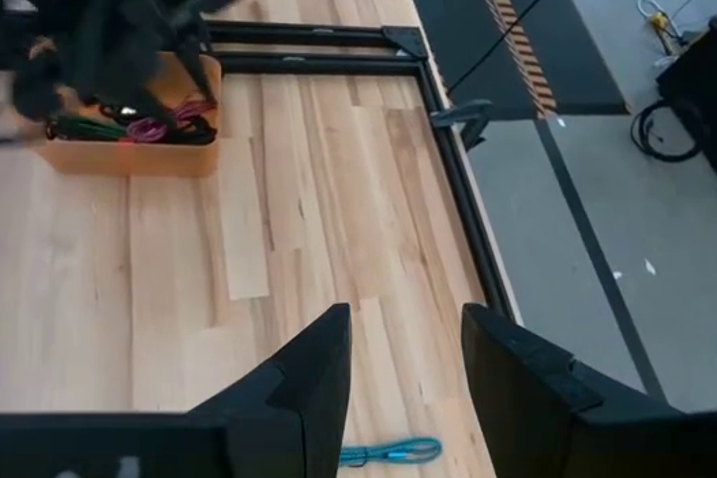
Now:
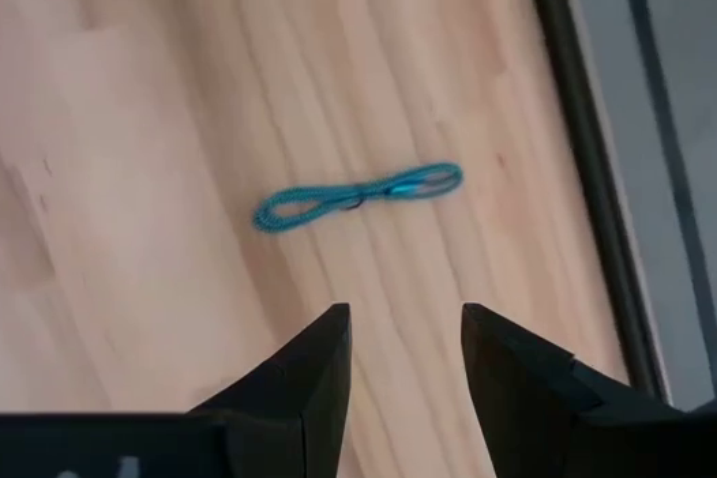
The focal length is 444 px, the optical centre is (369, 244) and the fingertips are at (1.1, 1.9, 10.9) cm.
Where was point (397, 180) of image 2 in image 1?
[393, 447]
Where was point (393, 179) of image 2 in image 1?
[390, 446]
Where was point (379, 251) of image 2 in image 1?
out of view
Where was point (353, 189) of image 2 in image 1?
[360, 452]
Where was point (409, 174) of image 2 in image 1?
[402, 444]
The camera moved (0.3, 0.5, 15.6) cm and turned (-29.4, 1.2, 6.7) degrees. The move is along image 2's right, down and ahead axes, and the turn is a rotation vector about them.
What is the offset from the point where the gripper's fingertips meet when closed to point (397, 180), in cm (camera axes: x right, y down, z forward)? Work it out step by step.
Same point in image 1: (393, 447)
Lens distortion: small, but the point shifts too little to triangulate reliably
Depth by eye ≈ 32.2 cm
Right of the camera = (x − centre x) × depth ÷ focal length = (397 − 369) × 32.2 ÷ 444 = 2.0 cm
Down from the camera = (y − centre y) × depth ÷ focal length = (180 − 244) × 32.2 ÷ 444 = -4.6 cm
Offset = (right, down, depth) − fingertips = (2.0, -4.6, 32.2) − (1.1, 1.9, 10.9) = (0.9, -6.5, 21.3) cm
Between the fingers? no
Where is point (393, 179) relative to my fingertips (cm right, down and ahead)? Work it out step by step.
Same point in image 1: (390, 446)
Lens distortion: small, but the point shifts too little to triangulate reliably
Depth by eye ≈ 32.3 cm
Right of the camera = (x − centre x) × depth ÷ focal length = (393 − 369) × 32.3 ÷ 444 = 1.7 cm
Down from the camera = (y − centre y) × depth ÷ focal length = (179 − 244) × 32.3 ÷ 444 = -4.7 cm
Offset = (right, down, depth) − fingertips = (1.7, -4.7, 32.3) − (1.1, 1.9, 10.9) = (0.6, -6.6, 21.4) cm
Between the fingers? no
